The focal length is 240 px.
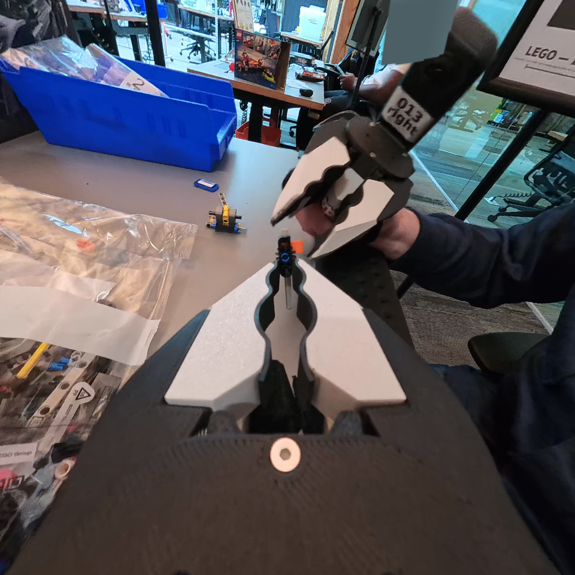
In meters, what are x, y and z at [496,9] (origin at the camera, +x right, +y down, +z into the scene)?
(2.631, -3.503, 3.039)

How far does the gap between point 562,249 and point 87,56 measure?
2.425 feet

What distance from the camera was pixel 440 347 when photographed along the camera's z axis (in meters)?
1.165

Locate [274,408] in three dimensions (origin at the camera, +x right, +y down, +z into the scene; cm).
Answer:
(-1.0, 9.3, 18.6)

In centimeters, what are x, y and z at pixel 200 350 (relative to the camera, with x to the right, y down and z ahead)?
(-2.8, 2.0, 7.7)

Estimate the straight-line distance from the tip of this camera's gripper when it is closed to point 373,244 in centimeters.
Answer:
22.0

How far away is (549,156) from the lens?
213.3 cm

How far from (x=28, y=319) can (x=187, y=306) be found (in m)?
0.108

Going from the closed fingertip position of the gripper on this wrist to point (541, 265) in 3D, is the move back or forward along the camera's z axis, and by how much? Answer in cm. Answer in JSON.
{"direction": "forward", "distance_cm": 16.2}

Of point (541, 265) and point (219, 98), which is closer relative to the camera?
point (541, 265)

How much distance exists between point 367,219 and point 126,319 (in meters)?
0.209

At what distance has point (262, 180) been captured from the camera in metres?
0.454

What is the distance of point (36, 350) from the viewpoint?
17.2cm

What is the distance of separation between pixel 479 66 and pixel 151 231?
12.10 inches

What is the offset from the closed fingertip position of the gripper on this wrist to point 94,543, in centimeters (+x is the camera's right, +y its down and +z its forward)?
(-3.1, 5.7, -11.3)

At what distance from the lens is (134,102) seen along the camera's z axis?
0.350 m

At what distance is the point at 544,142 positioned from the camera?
3.338 metres

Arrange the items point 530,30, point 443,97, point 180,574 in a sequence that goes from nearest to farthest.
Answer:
point 180,574 → point 443,97 → point 530,30

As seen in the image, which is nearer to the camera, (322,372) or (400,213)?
(322,372)

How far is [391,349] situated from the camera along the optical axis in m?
0.077

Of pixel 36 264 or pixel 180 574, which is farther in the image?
pixel 36 264

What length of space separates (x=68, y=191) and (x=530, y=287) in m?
0.642

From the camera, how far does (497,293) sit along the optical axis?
0.359 metres

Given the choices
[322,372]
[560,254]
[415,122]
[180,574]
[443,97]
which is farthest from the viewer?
[560,254]

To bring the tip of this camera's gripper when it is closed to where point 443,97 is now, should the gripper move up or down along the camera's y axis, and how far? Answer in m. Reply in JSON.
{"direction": "up", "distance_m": 0.125}

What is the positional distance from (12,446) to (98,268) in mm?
160

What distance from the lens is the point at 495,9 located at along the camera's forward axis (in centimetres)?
304.2
